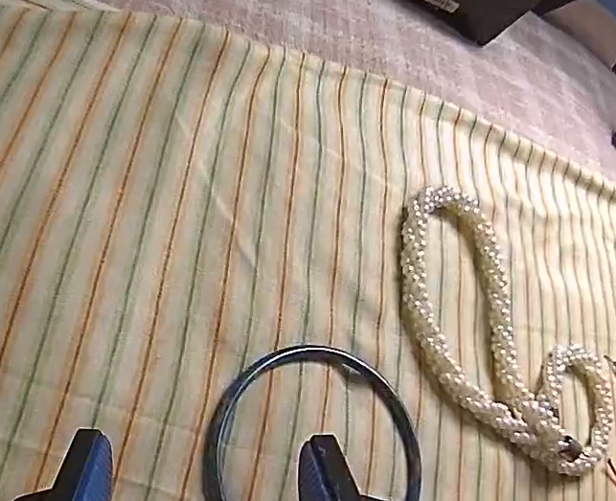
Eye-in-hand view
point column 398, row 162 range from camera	23 cm.
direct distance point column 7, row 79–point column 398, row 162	15 cm.
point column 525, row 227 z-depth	26 cm.
